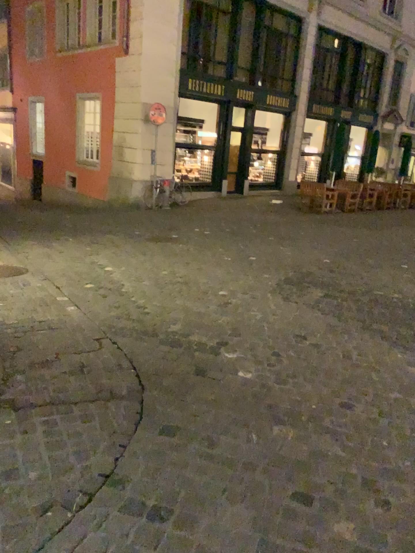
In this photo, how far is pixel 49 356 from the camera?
115 inches

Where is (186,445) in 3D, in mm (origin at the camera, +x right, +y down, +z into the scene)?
(-97, 813, 2139)

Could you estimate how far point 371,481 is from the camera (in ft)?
6.49

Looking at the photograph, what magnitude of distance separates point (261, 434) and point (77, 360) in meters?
1.28

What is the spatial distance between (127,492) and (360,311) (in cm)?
311

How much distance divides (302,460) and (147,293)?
2.71 m

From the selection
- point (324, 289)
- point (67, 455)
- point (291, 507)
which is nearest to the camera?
point (291, 507)

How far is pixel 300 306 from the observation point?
14.3 feet

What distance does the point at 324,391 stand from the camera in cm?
275

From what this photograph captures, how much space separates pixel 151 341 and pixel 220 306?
3.48ft

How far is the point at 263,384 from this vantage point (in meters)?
2.78

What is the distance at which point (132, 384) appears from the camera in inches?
105

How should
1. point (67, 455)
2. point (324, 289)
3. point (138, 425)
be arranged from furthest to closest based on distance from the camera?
point (324, 289) → point (138, 425) → point (67, 455)

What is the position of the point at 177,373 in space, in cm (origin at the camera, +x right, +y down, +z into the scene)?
(-18, 64, 285)

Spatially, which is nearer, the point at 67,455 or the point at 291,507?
the point at 291,507

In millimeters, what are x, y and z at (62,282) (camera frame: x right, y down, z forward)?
(-1461, 128, 4660)

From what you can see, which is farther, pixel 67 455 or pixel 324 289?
pixel 324 289

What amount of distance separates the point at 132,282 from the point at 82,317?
3.82 feet

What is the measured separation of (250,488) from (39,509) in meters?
0.82

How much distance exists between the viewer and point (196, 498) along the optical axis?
5.89ft

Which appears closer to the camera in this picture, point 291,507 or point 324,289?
point 291,507

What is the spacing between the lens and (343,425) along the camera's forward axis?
2.39 m

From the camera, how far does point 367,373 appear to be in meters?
3.01
